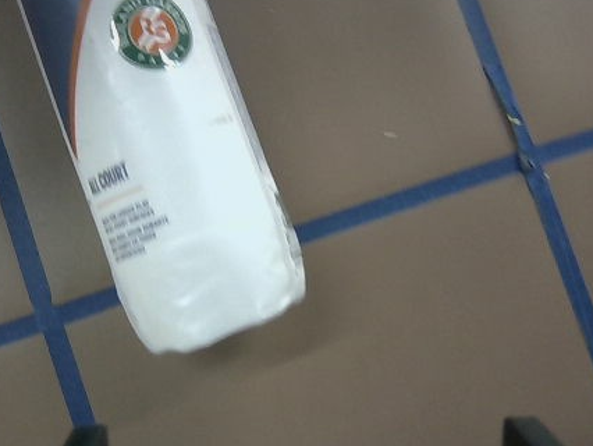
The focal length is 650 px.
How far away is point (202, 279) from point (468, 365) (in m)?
0.150

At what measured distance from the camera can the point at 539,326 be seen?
0.319 m

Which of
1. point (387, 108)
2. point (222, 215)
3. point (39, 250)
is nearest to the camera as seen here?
point (222, 215)

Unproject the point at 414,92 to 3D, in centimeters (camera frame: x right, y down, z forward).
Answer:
(5.7, -6.3, 31.7)

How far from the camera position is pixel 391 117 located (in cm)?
31.5

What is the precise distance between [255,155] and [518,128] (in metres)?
0.149

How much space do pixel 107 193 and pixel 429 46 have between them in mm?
175

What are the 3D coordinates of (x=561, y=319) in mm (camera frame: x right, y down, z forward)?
(127, 46, 320)

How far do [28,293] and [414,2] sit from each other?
0.759ft

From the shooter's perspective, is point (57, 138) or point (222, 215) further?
point (57, 138)

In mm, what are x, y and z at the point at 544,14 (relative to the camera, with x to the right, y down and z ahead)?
(123, -103, 327)

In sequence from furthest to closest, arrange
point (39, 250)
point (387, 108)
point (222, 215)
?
1. point (387, 108)
2. point (39, 250)
3. point (222, 215)

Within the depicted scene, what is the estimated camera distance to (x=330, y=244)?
309 mm

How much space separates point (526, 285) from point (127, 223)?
0.636 feet

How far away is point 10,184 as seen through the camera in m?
0.293

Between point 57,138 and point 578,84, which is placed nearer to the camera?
point 57,138

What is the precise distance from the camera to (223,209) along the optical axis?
0.230 m

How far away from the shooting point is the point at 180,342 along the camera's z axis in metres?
0.239

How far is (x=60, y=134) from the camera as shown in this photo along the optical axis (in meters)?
0.297

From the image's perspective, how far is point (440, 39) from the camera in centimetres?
32.0

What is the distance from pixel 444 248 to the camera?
0.315 meters

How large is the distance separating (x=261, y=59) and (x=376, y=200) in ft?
0.287

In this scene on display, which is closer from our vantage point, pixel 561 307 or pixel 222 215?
pixel 222 215
